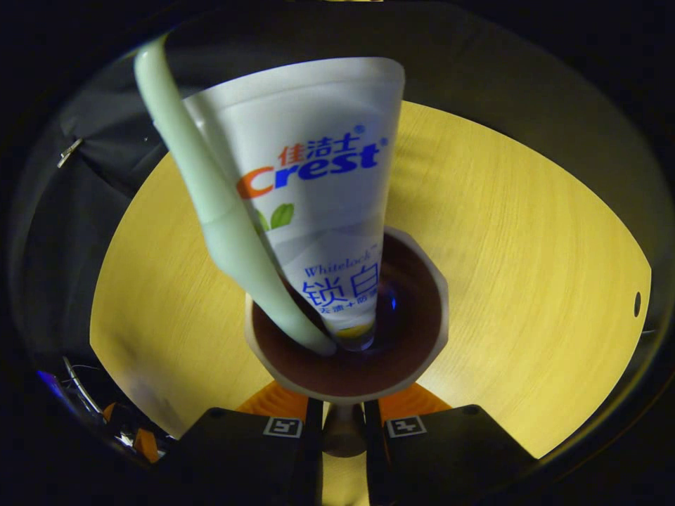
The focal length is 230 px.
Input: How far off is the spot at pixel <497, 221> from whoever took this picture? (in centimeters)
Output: Around 19.4 centimeters.
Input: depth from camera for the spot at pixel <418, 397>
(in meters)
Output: Around 0.083 meters.
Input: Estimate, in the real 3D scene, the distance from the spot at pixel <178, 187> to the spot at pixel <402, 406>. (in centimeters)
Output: Around 40.2 centimeters.
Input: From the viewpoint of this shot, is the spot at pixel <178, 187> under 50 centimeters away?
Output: Yes.
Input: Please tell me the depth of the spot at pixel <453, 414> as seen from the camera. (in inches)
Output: Around 2.3 inches.
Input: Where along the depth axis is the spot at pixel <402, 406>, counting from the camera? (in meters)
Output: Around 0.077 meters.
